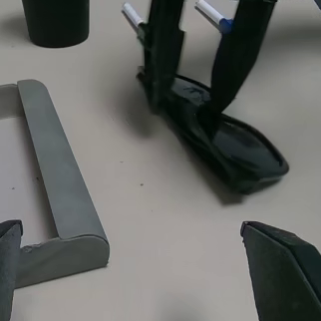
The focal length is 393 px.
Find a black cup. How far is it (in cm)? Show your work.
Pixel: (54, 8)
Edge pixels: (23, 9), (89, 9)
Size in the image = 89 − 23 = 66 px
True size ≈ 6.2 cm
Depth = focal length × true size / size in the image = 393 × 6.2 / 66 = 36.9 cm
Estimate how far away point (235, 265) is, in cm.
18.6
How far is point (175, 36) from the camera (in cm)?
22.2
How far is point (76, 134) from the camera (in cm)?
27.1
